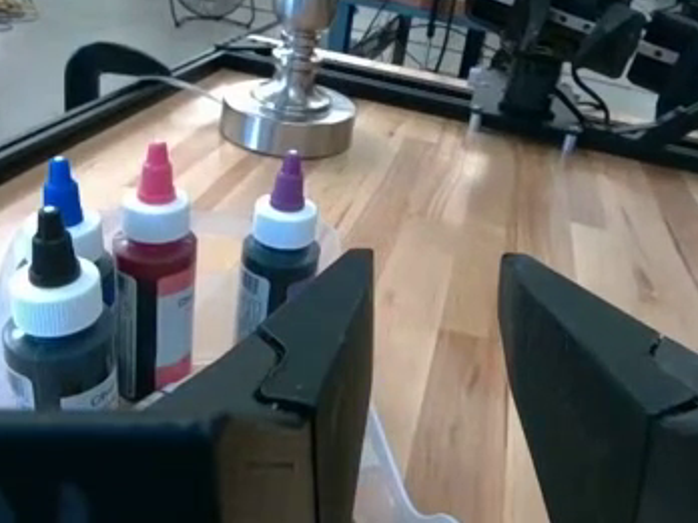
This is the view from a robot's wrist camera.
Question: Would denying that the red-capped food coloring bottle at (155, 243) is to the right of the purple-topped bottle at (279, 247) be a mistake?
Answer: No

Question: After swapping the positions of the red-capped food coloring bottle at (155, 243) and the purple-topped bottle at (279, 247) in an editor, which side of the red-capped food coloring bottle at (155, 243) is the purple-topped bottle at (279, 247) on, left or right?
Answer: Left

